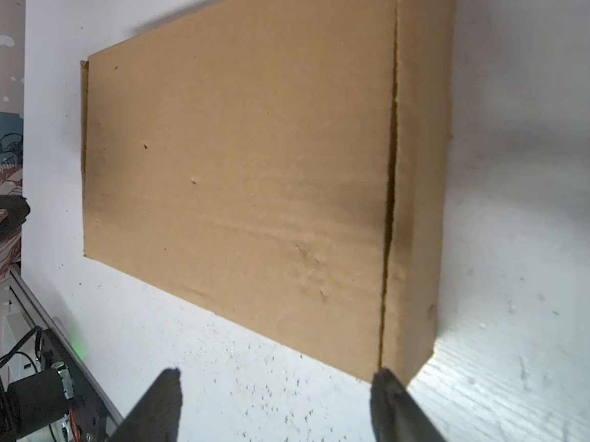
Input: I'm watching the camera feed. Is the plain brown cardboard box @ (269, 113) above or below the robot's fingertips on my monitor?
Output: Above.
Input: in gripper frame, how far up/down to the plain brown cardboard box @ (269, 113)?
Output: 4.5 cm up.
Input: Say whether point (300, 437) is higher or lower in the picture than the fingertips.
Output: Lower.
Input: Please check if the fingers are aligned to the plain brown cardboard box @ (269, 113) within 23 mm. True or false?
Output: False.
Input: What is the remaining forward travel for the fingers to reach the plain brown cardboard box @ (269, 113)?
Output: 9.7 cm.
